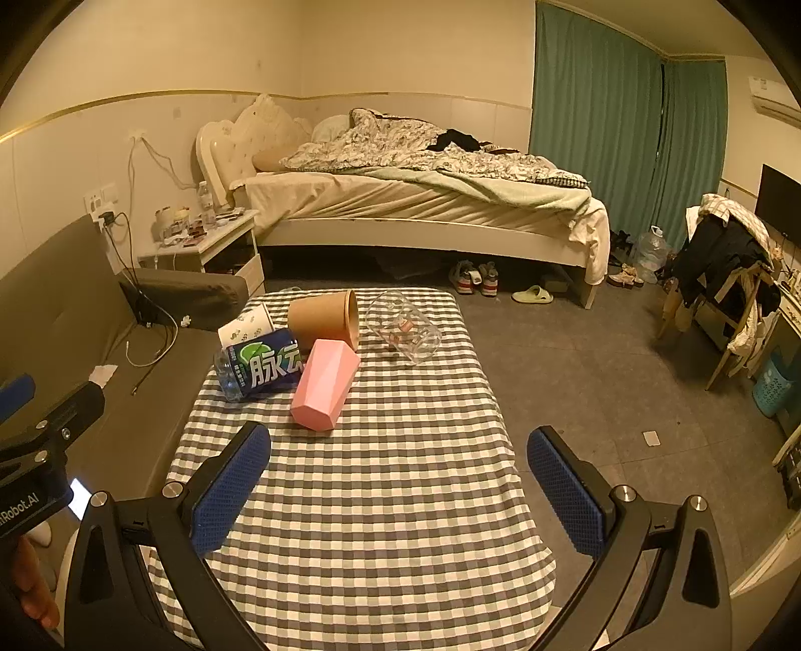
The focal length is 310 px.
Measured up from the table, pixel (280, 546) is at 0.000 m.
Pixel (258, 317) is 0.065 m above the table.
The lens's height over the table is 0.300 m.
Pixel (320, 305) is 0.075 m above the table.
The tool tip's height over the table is 0.190 m.
